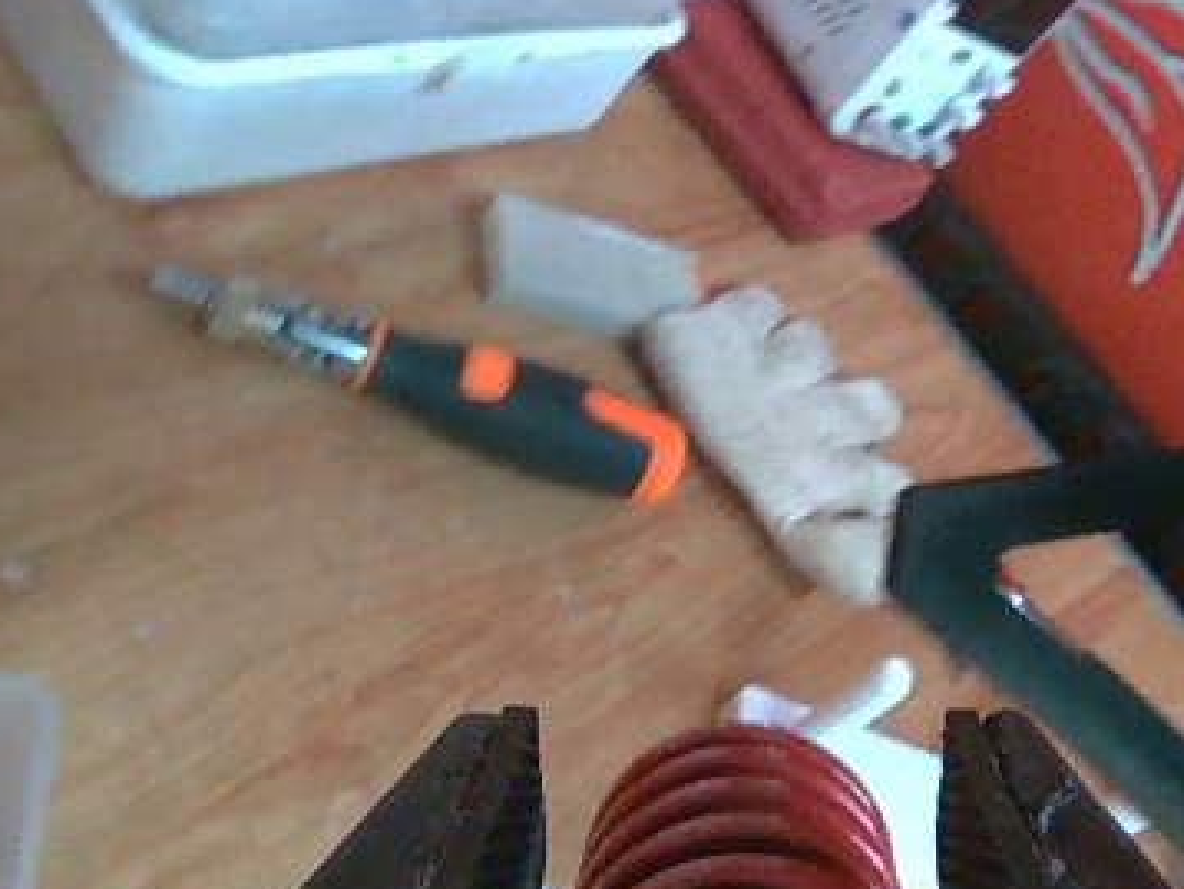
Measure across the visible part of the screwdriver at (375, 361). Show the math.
True size ≈ 18.8 cm
Endpoints: (151, 281), (683, 471)
Size in pixels = √((683 - 151)² + (471 - 281)²) = 565 px
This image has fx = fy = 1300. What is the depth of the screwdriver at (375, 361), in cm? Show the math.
Depth = focal length · true size / size in pixels = 1300 · 18.8 / 565 = 43.3 cm
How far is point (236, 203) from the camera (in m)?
0.465
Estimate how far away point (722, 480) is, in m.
0.519
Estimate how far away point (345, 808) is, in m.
0.351
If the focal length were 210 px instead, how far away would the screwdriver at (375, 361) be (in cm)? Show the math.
Depth = focal length · true size / size in pixels = 210 · 18.8 / 565 = 7.0 cm
